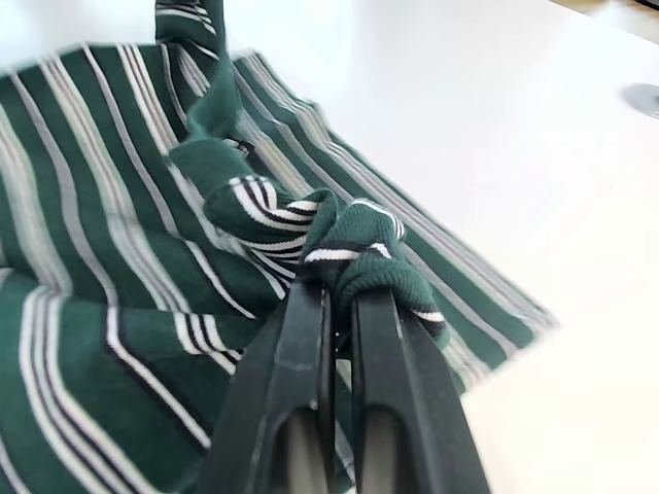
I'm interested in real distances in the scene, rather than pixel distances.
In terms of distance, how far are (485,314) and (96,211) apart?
0.205 meters

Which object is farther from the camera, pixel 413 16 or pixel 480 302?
pixel 413 16

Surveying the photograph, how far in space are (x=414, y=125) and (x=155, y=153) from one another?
180mm

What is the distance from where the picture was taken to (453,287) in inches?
5.98

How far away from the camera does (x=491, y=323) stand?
0.463 feet

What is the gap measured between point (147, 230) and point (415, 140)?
182mm

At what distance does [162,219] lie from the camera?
169 mm

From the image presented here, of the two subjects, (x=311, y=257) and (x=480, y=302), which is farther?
(x=480, y=302)

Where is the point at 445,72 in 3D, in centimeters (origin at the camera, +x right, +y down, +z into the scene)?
(10.2, -17.3, 28.6)

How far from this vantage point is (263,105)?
23.8 cm

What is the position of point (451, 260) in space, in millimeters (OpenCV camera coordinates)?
(61, -1, 162)

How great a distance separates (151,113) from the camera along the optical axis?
0.207 metres

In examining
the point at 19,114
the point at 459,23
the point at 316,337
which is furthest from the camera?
the point at 459,23

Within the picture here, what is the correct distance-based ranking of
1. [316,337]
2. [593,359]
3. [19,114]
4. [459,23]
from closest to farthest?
[316,337] → [593,359] → [19,114] → [459,23]

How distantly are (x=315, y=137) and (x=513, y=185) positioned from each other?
0.135m

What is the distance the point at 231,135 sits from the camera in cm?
21.4

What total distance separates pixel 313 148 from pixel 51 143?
0.520 feet

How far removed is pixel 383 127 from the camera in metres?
0.233

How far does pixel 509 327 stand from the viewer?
14.1cm

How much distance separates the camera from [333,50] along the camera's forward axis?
308 mm

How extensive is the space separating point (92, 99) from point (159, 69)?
1.90 inches

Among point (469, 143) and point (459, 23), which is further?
point (459, 23)

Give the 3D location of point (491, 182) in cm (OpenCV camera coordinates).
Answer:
(10.1, -5.1, 20.0)
